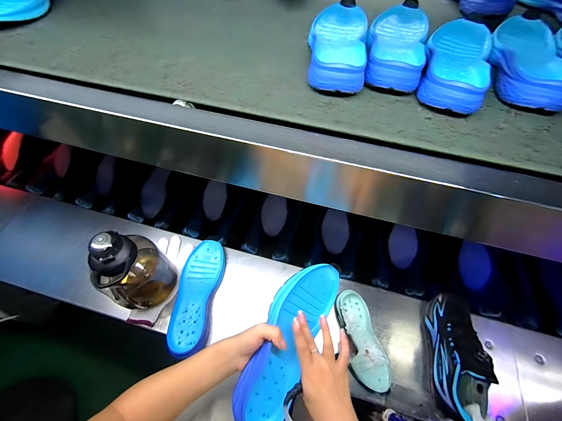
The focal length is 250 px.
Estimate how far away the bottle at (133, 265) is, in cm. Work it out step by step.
Opposite edges: (90, 275), (178, 275)
Actual size ≈ 18.0 cm
Size in the image = 178 − 90 = 88 px
Distance from the camera = focal length × actual size ÷ size in the image = 250 × 18.0 ÷ 88 = 51.1 cm
